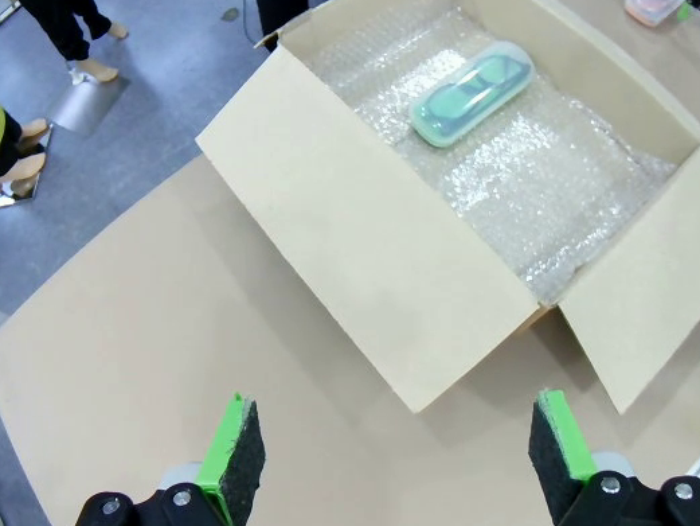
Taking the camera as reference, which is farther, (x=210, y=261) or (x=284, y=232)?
(x=210, y=261)

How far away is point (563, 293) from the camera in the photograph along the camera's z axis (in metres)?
0.342

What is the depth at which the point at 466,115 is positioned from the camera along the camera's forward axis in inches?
19.19

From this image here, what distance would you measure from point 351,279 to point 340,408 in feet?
0.404

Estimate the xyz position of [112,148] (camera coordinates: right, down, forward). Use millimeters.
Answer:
(-909, -435, 1674)

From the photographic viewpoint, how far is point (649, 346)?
1.168ft

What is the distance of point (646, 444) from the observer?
0.383m

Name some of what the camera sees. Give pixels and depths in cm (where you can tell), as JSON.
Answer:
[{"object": "open cardboard box", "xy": [390, 280], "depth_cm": 38.0}, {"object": "mint green glasses case", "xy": [470, 100]}, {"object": "pale pink-white case", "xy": [652, 3], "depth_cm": 54.0}]

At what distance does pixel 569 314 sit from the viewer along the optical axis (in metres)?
0.334

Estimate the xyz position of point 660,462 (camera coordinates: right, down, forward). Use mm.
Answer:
(298, 193, 375)

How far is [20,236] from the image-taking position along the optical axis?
1.598 metres

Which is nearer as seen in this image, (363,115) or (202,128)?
(363,115)

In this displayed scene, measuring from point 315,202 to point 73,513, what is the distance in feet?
1.340

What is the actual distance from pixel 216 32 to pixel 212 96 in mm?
352

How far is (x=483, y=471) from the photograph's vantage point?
1.296 ft

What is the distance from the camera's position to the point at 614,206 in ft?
1.491

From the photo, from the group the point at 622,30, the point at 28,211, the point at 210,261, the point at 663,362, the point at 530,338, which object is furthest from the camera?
the point at 28,211

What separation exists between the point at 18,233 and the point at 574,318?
6.406ft
